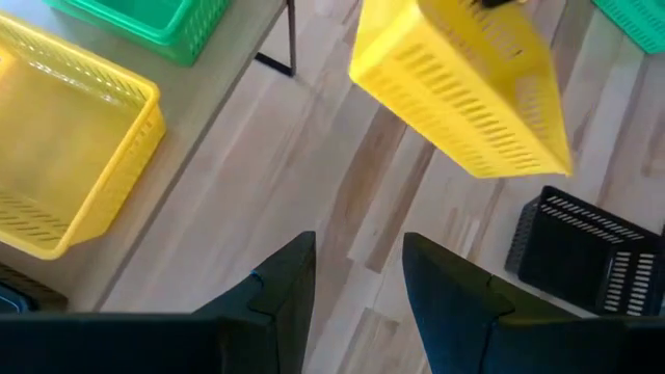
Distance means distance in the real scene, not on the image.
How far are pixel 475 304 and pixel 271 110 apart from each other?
387 millimetres

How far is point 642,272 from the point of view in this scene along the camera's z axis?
38.5cm

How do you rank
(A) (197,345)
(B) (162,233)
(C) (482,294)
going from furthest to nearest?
(B) (162,233) > (C) (482,294) > (A) (197,345)

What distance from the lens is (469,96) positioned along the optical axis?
0.552 ft

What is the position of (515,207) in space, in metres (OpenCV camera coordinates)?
(0.230, 0.022, 0.426)

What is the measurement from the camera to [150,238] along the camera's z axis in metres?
0.374

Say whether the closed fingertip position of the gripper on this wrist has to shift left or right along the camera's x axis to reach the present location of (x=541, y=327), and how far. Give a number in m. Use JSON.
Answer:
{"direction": "right", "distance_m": 0.019}

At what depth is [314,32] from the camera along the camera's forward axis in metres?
0.441

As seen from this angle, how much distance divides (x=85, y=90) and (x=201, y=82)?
0.085 metres

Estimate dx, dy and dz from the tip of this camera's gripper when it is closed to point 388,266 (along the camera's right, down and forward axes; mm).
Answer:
(52, 71, 286)

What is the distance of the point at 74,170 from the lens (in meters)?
0.243

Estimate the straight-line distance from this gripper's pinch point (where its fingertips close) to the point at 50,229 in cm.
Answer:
21.3

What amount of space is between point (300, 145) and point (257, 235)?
119 mm

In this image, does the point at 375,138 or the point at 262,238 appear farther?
the point at 375,138

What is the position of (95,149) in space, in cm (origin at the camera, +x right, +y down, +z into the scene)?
(-17.8, -3.0, 24.7)

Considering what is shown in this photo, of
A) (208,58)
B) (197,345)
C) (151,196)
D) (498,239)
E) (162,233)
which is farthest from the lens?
(498,239)

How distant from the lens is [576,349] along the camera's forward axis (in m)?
0.042

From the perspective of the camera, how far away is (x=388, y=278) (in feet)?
1.290

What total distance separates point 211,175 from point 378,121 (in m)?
0.215

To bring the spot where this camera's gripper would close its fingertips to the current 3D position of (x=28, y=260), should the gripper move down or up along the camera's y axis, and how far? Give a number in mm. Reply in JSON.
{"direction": "down", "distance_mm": 29}

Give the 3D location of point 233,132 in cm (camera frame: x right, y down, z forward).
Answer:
(-12.3, -7.0, 40.6)

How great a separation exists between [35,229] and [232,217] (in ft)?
0.648

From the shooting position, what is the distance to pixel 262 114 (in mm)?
414

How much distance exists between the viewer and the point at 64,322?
0.112 feet

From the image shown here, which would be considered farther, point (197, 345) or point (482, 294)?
point (482, 294)

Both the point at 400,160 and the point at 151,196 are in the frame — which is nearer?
the point at 151,196

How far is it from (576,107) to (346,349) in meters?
0.444
